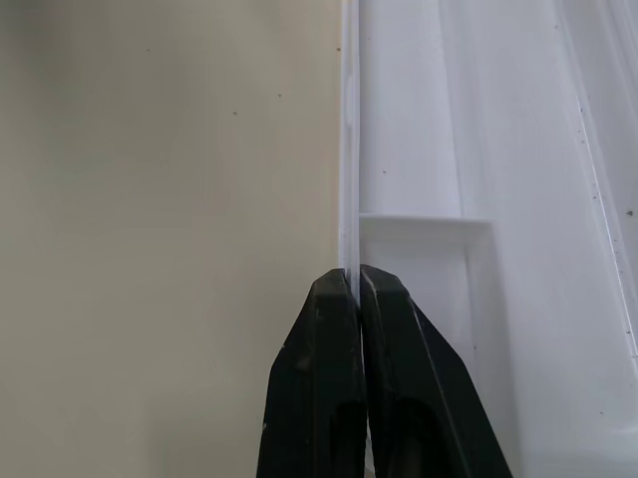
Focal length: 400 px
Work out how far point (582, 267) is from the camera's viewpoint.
Roughly 0.118 meters
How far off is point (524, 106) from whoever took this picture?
Roughly 0.137 meters
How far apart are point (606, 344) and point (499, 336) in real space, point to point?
Roughly 0.030 meters
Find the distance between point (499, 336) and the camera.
Roughly 0.111 meters
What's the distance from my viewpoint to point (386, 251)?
Roughly 0.115 meters
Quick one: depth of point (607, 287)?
Roughly 0.116 meters
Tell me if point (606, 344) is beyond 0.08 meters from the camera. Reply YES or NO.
YES
